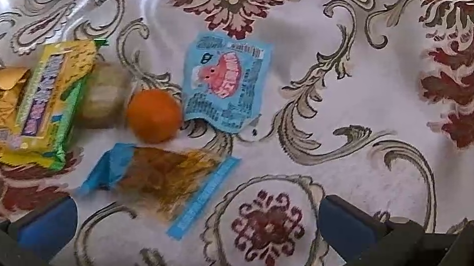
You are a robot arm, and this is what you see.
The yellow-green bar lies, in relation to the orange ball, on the left side of it in the image.
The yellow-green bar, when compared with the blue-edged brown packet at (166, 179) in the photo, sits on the left.
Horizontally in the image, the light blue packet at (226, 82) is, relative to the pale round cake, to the right.
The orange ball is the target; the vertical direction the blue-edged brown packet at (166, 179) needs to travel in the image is up.
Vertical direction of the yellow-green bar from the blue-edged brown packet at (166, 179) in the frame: up
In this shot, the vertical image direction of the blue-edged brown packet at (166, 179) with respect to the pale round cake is down.
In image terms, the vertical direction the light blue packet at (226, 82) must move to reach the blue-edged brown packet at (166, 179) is down.
